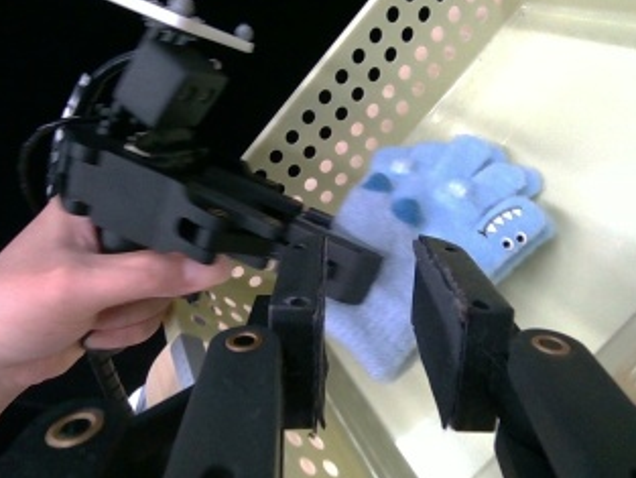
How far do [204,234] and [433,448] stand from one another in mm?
140

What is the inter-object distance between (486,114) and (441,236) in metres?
0.104

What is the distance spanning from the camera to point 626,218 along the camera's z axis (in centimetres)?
18.7

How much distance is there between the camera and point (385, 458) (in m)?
0.209

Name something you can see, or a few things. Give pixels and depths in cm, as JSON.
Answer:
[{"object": "glove", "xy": [450, 202], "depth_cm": 20.5}]

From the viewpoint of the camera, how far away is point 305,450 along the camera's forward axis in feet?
0.650

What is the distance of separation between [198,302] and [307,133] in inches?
4.60

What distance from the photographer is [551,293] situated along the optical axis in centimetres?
19.5

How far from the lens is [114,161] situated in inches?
6.44

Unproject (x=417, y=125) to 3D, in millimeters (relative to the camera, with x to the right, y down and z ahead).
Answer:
(66, -76, 293)

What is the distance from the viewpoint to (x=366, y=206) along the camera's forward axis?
200mm

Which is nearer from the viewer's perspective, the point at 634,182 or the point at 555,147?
the point at 634,182

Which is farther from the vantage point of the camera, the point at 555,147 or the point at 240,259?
the point at 555,147

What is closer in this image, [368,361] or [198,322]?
[368,361]

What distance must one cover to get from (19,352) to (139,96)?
0.385 ft

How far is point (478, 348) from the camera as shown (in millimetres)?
69

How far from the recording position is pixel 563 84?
0.776 feet

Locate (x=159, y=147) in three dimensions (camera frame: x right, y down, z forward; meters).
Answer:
(-0.066, -0.038, 0.185)
